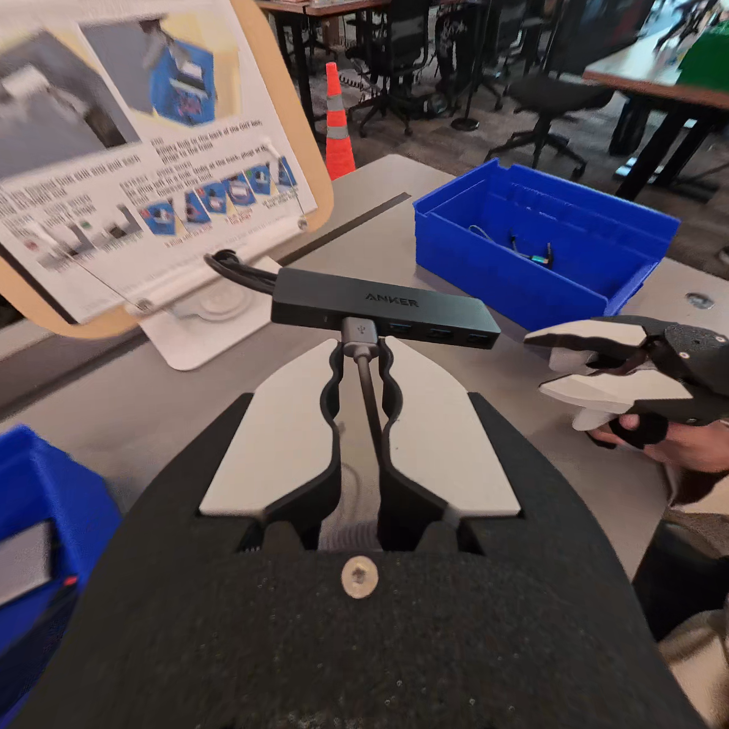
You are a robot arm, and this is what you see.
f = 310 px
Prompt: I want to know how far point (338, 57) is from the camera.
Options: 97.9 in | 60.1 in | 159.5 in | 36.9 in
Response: 159.5 in

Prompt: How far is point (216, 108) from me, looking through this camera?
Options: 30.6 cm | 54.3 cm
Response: 30.6 cm

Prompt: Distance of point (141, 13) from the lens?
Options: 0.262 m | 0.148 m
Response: 0.262 m

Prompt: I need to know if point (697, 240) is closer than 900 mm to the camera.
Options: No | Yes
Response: No

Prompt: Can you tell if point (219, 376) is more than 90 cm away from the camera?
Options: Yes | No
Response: No

